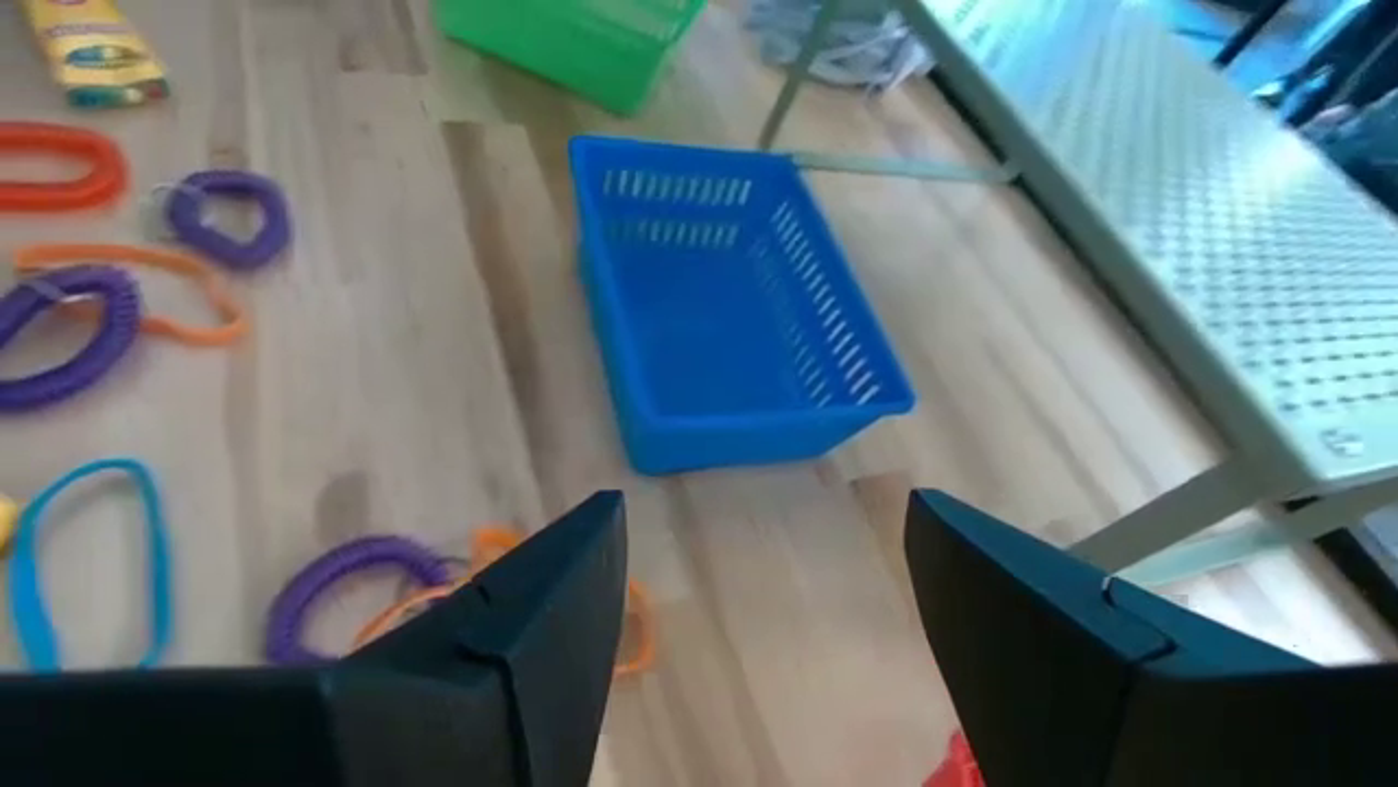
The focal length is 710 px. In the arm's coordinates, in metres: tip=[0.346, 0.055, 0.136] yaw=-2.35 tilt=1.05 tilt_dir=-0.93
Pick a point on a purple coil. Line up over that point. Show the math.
Purple coil: pixel (381, 549)
Where the gripper would land: (628, 739)
Offset right in the picture: about -0.085 m
Offset up in the picture: about 0.048 m
Picture right, in the arm's axes = (cos(yaw), sin(yaw)) = (cos(-2.35), sin(-2.35)) = (-0.703, -0.711)
Picture up, in the arm's axes = (-sin(yaw), cos(yaw)) = (0.711, -0.703)
Move = offset right * picture right + offset up * picture up = -0.085 * (-0.703, -0.711) + 0.048 * (0.711, -0.703) = (0.094, 0.027) m
New position = tip + move = (0.346, 0.055) + (0.094, 0.027) = (0.440, 0.082) m
Distance to move = sqrt(0.094^2 + 0.027^2) = 0.098 m
Already lined up (within 0.02 m)? 0.098 >= 0.02, so no
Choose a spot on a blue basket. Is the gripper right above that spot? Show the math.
Blue basket: pixel (754, 372)
Where the gripper would land: (628, 739)
Offset right in the picture: about 0.048 m
Offset up in the picture: about 0.161 m
Picture right, in the arm's axes = (cos(yaw), sin(yaw)) = (cos(-2.35), sin(-2.35)) = (-0.703, -0.711)
Picture up, in the arm's axes = (-sin(yaw), cos(yaw)) = (0.711, -0.703)
Move = offset right * picture right + offset up * picture up = 0.048 * (-0.703, -0.711) + 0.161 * (0.711, -0.703) = (0.081, -0.147) m
New position = tip + move = (0.346, 0.055) + (0.081, -0.147) = (0.427, -0.092) m
Distance to move = sqrt(0.081^2 + (-0.147)^2) = 0.168 m
Lined up (within 0.02 m)? 0.168 >= 0.02, so no
